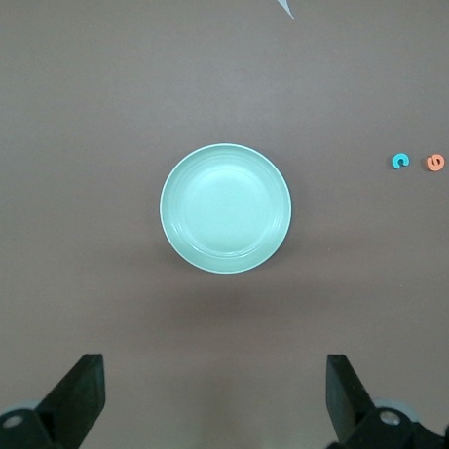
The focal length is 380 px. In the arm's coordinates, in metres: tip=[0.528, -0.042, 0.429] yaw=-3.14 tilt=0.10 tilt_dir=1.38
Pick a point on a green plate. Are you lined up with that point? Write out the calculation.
Green plate: pixel (224, 207)
Spot straight below the gripper: (238, 207)
Offset right in the picture ≈ -0.022 m
Offset up in the picture ≈ -0.001 m
Picture right, in the arm's axes = (cos(yaw), sin(yaw)) = (cos(-3.14), sin(-3.14)) = (-1.000, -0.002)
Picture up, in the arm's axes = (-sin(yaw), cos(yaw)) = (0.002, -1.000)
Move = offset right × picture right + offset up × picture up = -0.022 × (-1.000, -0.002) + (-0.001) × (0.002, -1.000) = (0.022, 0.001) m
Goal = tip + move = (0.528, -0.042) + (0.022, 0.001) = (0.550, -0.041) m
Distance to move = √(0.022² + 0.001²) = 0.022 m
Lined up (within 0.02 m)? 0.022 ≥ 0.02, so no
